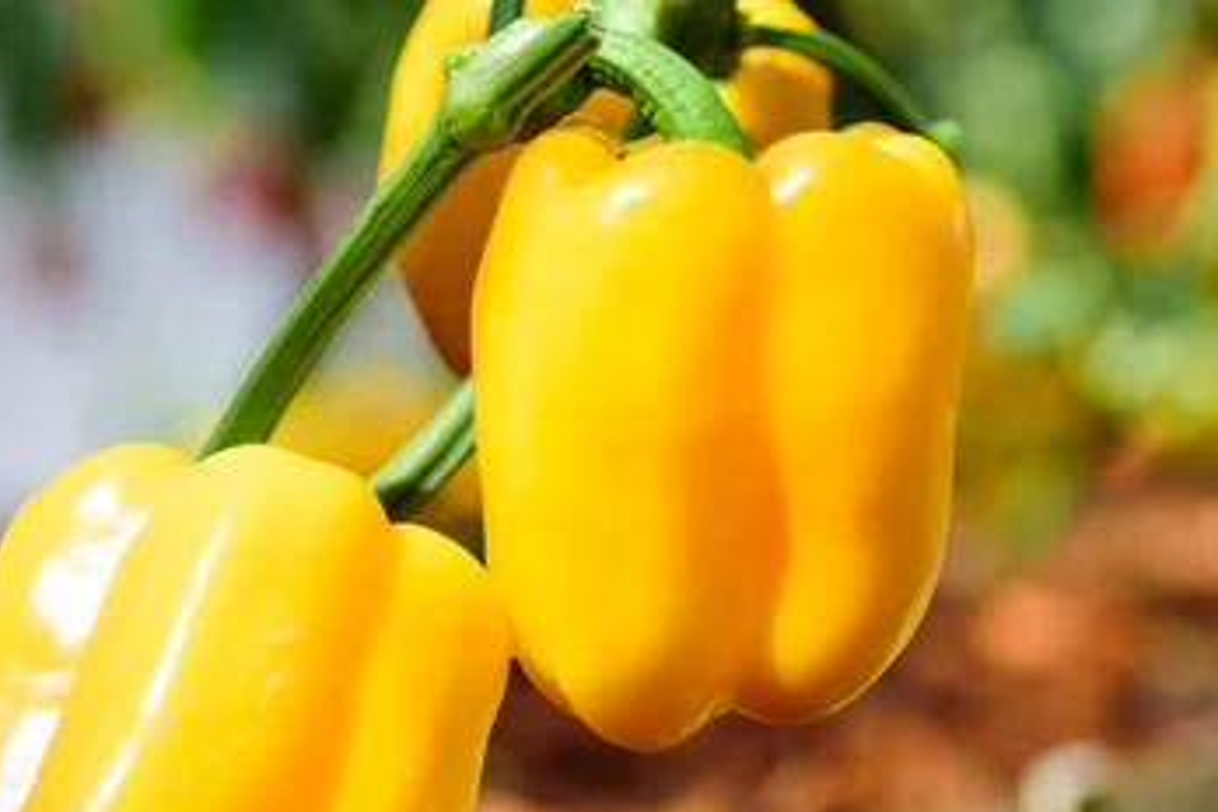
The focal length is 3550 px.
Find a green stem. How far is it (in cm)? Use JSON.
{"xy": [859, 75], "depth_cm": 52.2}
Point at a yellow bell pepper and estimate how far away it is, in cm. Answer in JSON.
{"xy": [197, 775], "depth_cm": 48.0}
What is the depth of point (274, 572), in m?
0.485
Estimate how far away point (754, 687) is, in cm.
50.5
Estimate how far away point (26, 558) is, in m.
0.496
